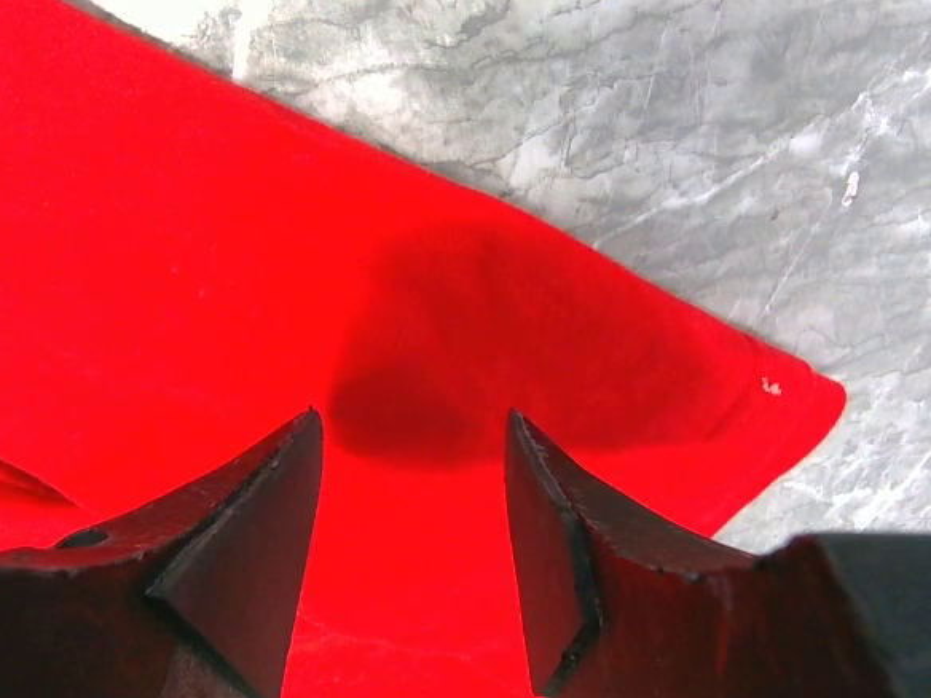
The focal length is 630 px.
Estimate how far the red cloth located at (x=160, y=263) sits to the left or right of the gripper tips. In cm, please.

Close to 5.9 cm left.

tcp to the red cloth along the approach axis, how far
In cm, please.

Around 2.7 cm forward.

